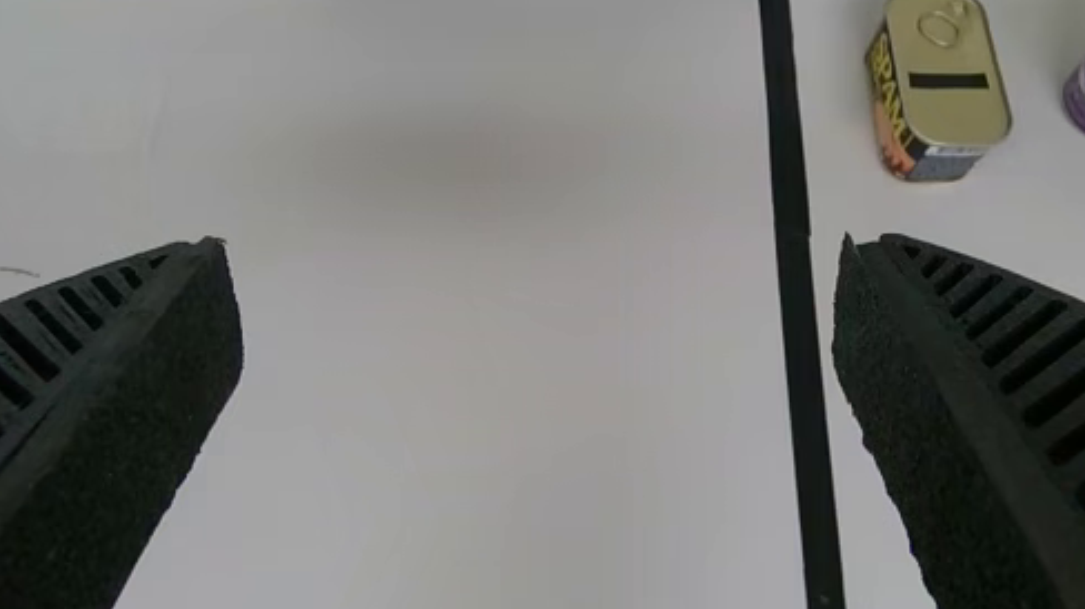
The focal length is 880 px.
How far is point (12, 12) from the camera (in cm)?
53.4
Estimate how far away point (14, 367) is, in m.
0.08
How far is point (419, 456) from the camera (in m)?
0.42
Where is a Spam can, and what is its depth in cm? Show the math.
Location: (937, 83)
Edges: (873, 91), (998, 75)
Apparent size = √((998 - 873)² + (91 - 75)²) = 126 px
True size ≈ 6.5 cm
Depth = focal length · true size / apparent size = 880 · 6.5 / 126 = 45.4 cm
